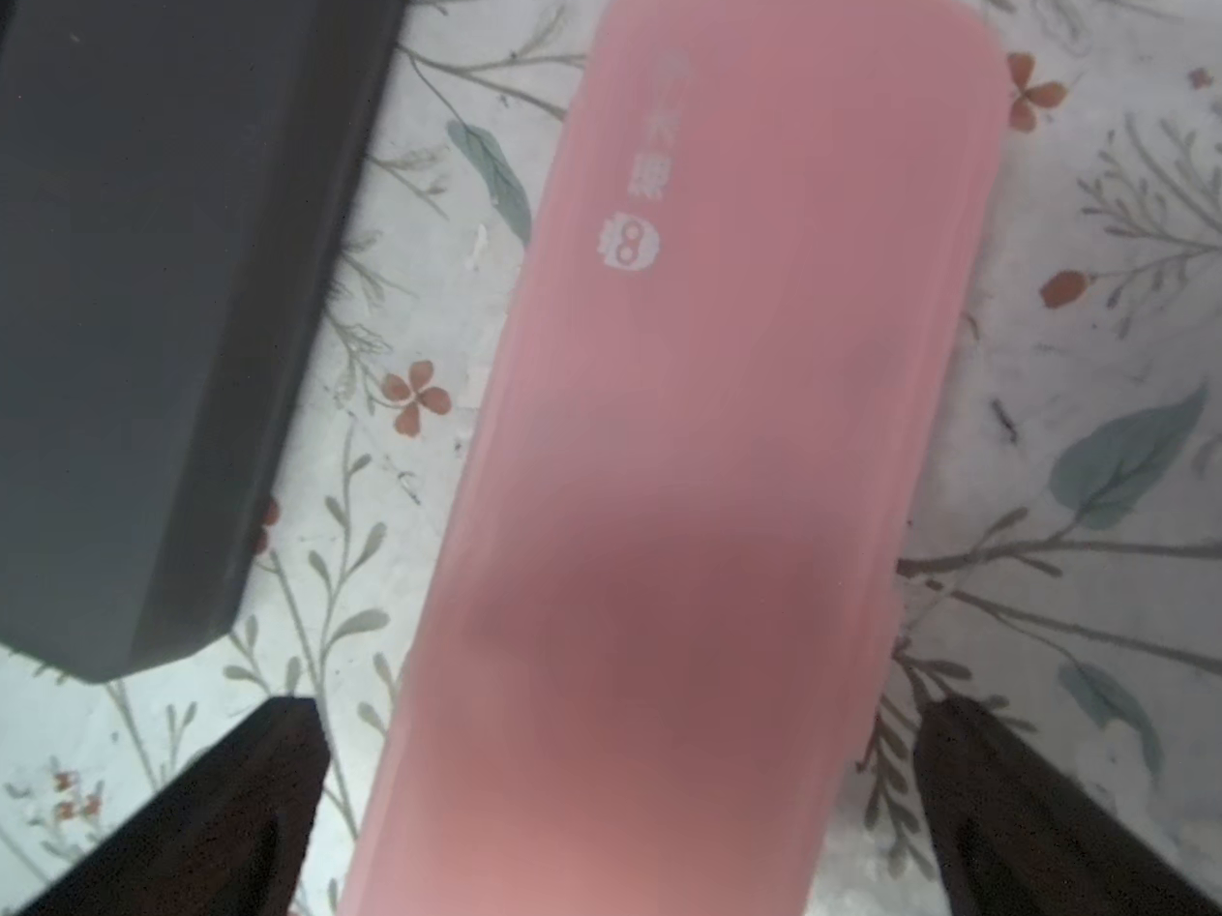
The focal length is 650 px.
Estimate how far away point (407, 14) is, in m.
0.15
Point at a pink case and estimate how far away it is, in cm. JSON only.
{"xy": [662, 615], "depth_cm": 11.5}
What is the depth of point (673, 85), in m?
0.12
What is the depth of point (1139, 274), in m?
0.12
